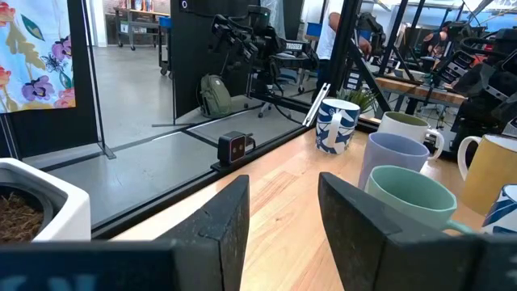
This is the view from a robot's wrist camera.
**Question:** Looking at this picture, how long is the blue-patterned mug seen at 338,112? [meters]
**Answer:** 0.129 meters

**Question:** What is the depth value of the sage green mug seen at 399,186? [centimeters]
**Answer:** 32.9 centimeters

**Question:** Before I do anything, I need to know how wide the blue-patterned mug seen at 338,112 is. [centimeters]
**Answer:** 8.5 centimeters

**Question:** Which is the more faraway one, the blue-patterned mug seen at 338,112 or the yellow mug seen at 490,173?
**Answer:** the blue-patterned mug

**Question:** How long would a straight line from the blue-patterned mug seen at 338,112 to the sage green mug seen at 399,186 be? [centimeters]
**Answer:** 28.5 centimeters

